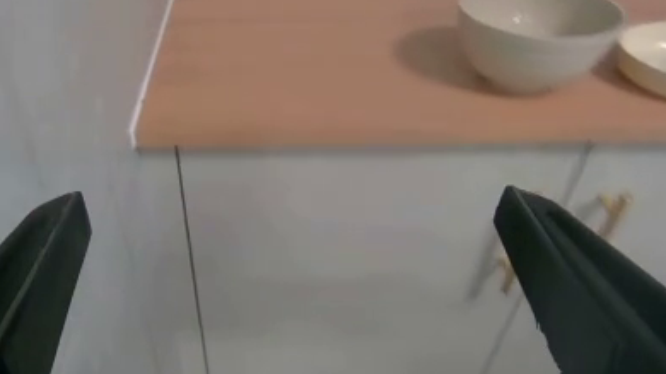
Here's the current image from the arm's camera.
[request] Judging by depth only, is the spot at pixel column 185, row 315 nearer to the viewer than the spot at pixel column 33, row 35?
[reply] No.
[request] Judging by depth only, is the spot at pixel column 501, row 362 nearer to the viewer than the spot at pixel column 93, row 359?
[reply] No.
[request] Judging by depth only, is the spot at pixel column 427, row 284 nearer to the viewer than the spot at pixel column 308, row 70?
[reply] No.
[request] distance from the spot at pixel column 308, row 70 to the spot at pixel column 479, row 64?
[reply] 15.7 centimetres.
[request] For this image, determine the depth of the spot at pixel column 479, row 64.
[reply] 54.6 centimetres.
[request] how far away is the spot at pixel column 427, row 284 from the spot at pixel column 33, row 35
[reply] 50.6 centimetres.
